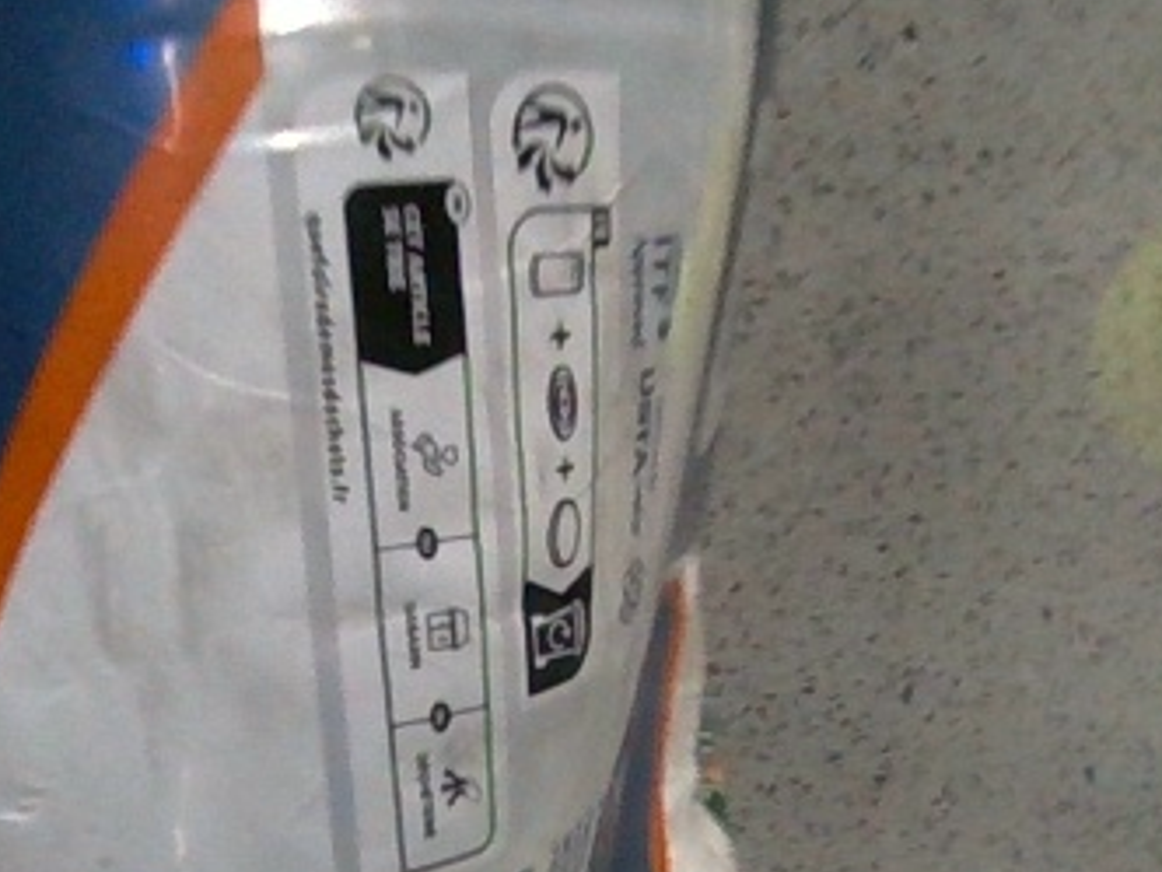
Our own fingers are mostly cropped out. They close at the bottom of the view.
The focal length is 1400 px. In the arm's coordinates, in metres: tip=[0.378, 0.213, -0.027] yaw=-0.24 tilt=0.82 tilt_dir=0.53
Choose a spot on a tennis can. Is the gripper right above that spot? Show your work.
Tennis can: at (306, 562)
Going straight down, the gripper lands at: (193, 746)
Gap right in the picture ~ -0.033 m (as if seen from straight overhead; perspective puts the point's pixel right of the landing spot)
Gap up in the picture ~ 0.021 m
Picture right, in the arm's axes = (cos(yaw), sin(yaw)) = (cos(-0.24), sin(-0.24)) = (0.971, -0.238)
Picture up, in the arm's axes = (-sin(yaw), cos(yaw)) = (0.238, 0.971)
Move = gap right * picture right + gap up * picture up = -0.033 * (0.971, -0.238) + 0.021 * (0.238, 0.971) = (-0.027, 0.028) m
Target = tip + move = (0.378, 0.213) + (-0.027, 0.028) = (0.351, 0.241) m
Length of the move = sqrt((-0.027)**2 + 0.028**2) = 0.039 m
Lined up (within 0.02 m)? 0.039 >= 0.02, so no
